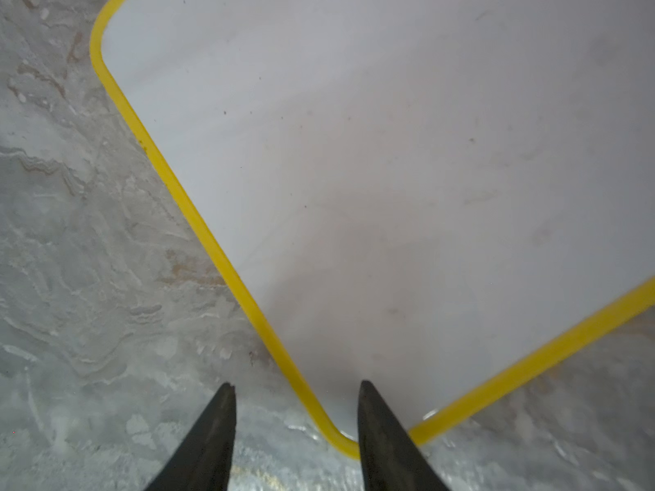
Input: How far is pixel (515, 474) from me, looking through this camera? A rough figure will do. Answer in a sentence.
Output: Relative to the camera, pixel (515, 474) sits at a depth of 4 inches.
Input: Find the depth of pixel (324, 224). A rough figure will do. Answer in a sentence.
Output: Measured from the camera, pixel (324, 224) is 4 inches away.
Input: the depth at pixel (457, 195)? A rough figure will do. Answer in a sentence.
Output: The distance from the camera to pixel (457, 195) comes out to 4 inches.
